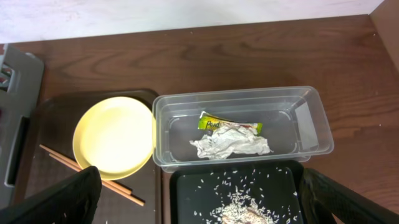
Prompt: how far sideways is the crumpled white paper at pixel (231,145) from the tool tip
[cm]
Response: Approximately 6.8 cm right.

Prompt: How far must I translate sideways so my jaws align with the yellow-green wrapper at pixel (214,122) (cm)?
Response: Roughly 3.6 cm right for the yellow-green wrapper at pixel (214,122).

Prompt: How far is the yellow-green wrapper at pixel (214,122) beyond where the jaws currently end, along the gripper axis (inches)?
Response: Around 13.0 in to go.

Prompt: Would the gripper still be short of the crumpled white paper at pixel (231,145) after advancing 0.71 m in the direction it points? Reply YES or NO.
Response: NO

